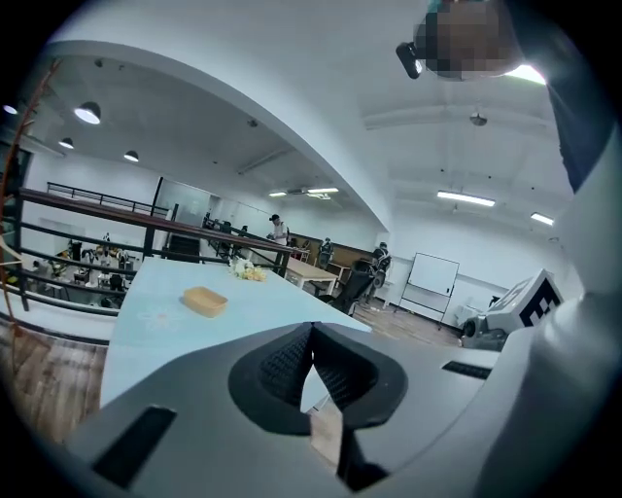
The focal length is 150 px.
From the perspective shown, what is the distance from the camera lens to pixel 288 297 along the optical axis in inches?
34.28

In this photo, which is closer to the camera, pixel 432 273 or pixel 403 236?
pixel 432 273

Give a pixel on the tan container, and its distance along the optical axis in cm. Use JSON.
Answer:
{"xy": [204, 301], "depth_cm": 51.7}

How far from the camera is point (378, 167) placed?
2.732 m

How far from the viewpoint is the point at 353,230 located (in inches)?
191.19

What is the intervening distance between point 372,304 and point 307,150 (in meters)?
3.796

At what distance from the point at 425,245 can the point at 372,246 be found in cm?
152.8

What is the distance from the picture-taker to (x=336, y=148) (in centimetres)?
171.5

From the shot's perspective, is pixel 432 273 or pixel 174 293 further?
pixel 432 273

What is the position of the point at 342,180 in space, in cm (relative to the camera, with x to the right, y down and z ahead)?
(48.9, -102.9, 199.3)

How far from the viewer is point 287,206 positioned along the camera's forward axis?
6.746 metres

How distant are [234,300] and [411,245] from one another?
4456mm

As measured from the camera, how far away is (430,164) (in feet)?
7.628

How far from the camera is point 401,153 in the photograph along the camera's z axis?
94.53 inches

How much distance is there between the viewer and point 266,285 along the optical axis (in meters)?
0.956

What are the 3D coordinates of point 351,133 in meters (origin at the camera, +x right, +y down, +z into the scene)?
(0.657, -1.822, 1.882)

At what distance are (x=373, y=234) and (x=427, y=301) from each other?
97.30 inches

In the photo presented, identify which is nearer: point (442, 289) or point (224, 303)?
point (224, 303)
